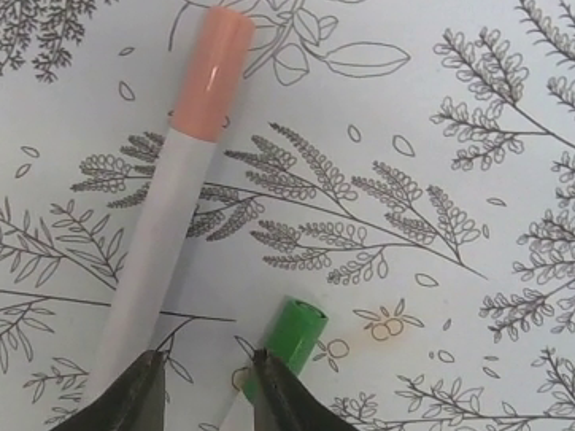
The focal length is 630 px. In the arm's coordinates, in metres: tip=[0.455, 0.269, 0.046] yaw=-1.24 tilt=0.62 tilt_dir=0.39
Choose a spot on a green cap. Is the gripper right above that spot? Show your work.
Green cap: at (299, 326)
Spot straight below the gripper: (213, 330)
Gap right in the image ≈ 0.024 m
Gap up in the image ≈ 0.002 m
Image right, in the arm's axes = (cos(yaw), sin(yaw)) = (cos(-1.24), sin(-1.24)) = (0.325, -0.946)
Image up, in the arm's axes = (-sin(yaw), cos(yaw)) = (0.946, 0.325)
Move = gap right × image right + gap up × image up = 0.024 × (0.325, -0.946) + 0.002 × (0.946, 0.325) = (0.010, -0.022) m
Goal = tip + move = (0.455, 0.269) + (0.010, -0.022) = (0.465, 0.247) m
Length of the move = √(0.010² + (-0.022)²) = 0.024 m
Lined up (within 0.02 m)? 0.024 ≥ 0.02, so no
